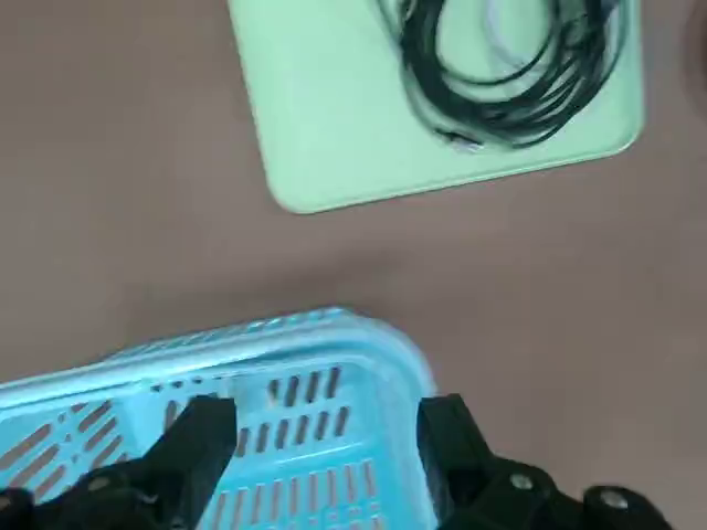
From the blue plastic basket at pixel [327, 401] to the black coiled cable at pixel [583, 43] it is 44 cm.
